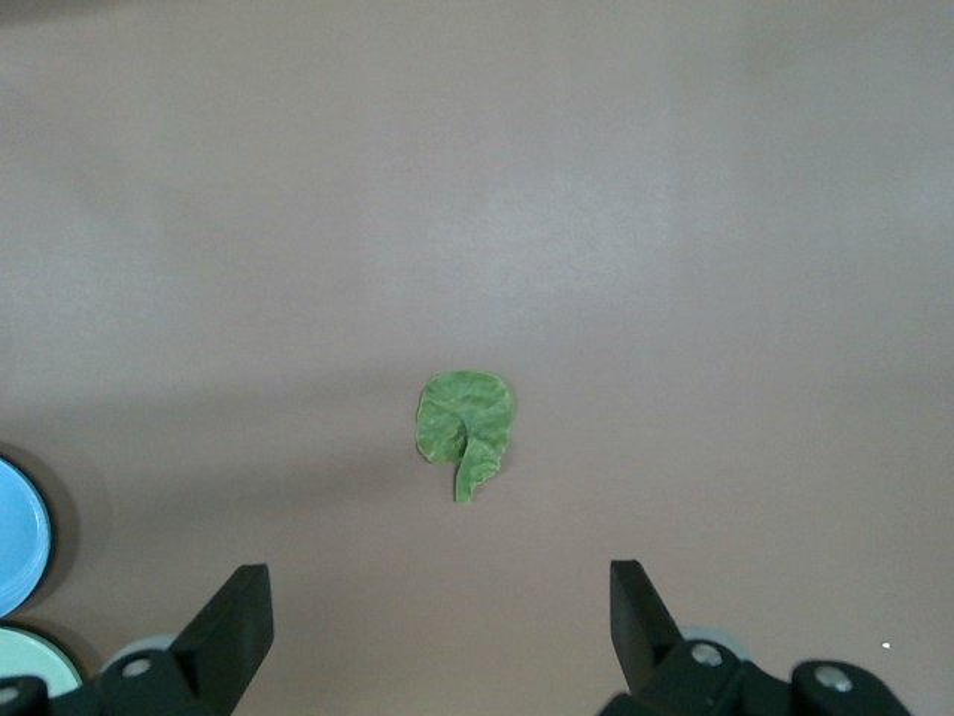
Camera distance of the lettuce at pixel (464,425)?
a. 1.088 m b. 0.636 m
b. 0.636 m
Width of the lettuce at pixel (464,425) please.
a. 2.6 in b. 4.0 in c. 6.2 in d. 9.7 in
b. 4.0 in
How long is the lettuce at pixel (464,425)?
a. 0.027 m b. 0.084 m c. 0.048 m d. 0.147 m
d. 0.147 m
